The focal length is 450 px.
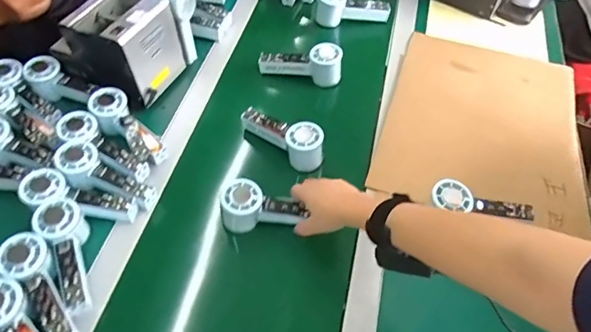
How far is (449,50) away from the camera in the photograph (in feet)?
2.81

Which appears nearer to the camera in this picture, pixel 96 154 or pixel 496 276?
pixel 496 276

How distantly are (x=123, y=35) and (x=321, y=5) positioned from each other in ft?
1.31

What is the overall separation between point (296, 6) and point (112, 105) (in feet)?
1.71

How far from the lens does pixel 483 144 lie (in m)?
0.71

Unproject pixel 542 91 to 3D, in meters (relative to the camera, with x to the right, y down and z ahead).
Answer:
(0.453, -0.137, 0.818)

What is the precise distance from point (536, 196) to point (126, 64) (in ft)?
2.17

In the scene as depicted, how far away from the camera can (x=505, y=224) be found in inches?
14.63

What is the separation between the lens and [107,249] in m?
0.61

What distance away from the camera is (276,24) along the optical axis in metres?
1.04

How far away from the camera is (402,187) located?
2.248 ft

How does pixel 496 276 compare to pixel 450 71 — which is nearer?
pixel 496 276

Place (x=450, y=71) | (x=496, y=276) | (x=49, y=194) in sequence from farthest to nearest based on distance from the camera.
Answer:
(x=450, y=71) → (x=49, y=194) → (x=496, y=276)

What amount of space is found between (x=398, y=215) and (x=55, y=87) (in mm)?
627

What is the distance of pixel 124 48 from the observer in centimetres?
67.6

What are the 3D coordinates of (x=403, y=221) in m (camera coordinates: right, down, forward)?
(0.106, 0.054, 0.438)

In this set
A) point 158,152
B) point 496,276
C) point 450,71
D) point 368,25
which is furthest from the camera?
point 368,25

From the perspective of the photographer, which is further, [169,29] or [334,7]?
[334,7]

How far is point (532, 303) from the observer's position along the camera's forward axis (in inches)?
12.55

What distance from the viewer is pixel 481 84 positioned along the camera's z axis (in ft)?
2.66

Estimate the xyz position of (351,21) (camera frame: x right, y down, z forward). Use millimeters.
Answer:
(119, -306, 948)

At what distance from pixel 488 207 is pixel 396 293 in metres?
0.18

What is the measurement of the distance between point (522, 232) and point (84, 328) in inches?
19.89
